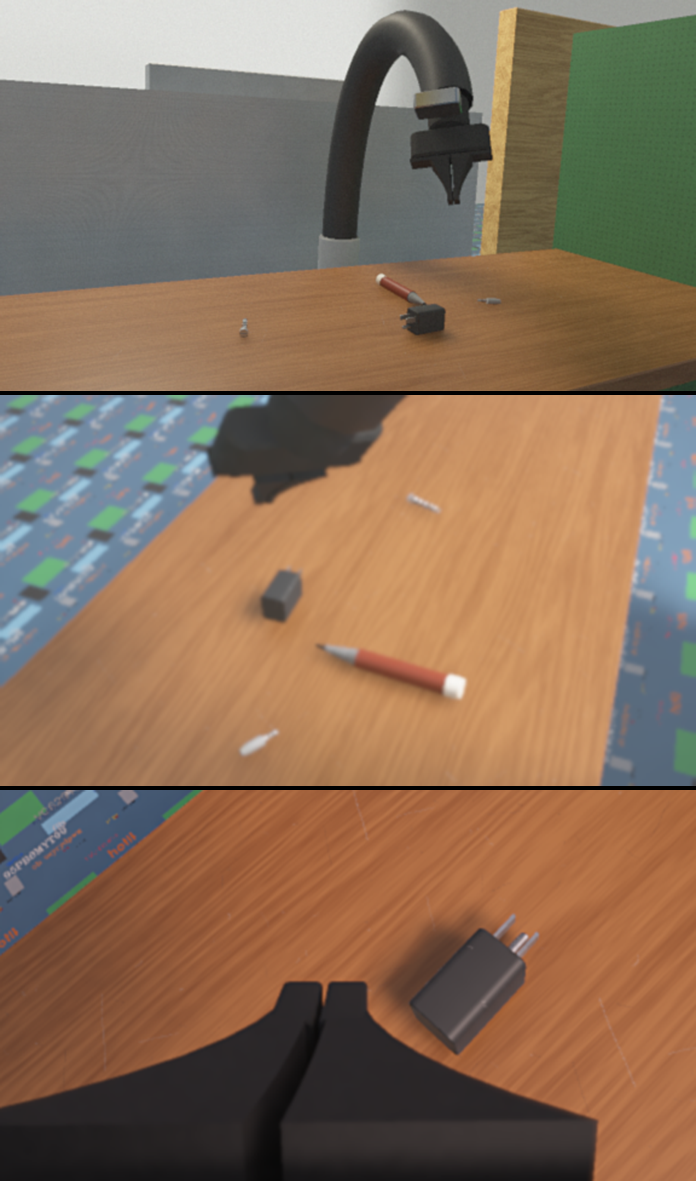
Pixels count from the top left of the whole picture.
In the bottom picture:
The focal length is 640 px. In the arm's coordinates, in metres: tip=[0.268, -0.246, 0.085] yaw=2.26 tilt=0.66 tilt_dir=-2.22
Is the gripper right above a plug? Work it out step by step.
Plug: at (471, 986)
Spot straight below the gripper: (424, 1110)
Gap right in the image ≈ 0.024 m
Gap up in the image ≈ 0.045 m
Image right, in the arm's axes = (cos(yaw), sin(yaw)) = (cos(2.26), sin(2.26)) = (-0.636, 0.772)
Image up, in the arm's axes = (-sin(yaw), cos(yaw)) = (-0.772, -0.636)
Move = gap right · image right + gap up · image up = 0.024 · (-0.636, 0.772) + 0.045 · (-0.772, -0.636) = (-0.050, -0.010) m
Target = tip + move = (0.268, -0.246) + (-0.050, -0.010) = (0.218, -0.256) m
Length of the move = √((-0.050)² + (-0.010)²) = 0.051 m
Lined up (within 0.02 m)? 0.051 ≥ 0.02, so no
